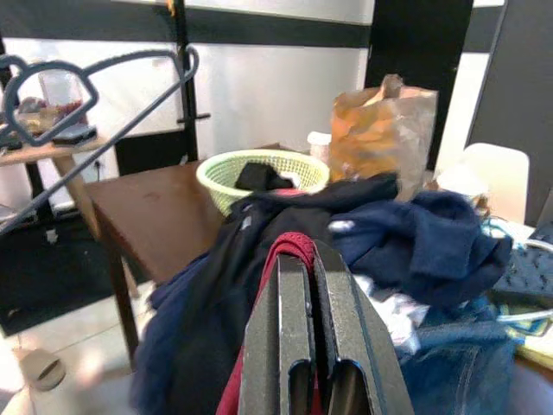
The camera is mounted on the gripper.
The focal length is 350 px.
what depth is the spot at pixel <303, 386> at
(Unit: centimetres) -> 6.8 cm
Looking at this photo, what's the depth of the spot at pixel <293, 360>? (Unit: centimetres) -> 6.6 cm
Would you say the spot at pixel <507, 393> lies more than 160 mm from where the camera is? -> yes
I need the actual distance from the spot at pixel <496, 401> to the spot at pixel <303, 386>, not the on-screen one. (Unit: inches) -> 14.3 in
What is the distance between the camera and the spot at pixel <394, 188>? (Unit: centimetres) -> 39.4 cm
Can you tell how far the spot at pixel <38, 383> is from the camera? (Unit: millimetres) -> 1176 mm
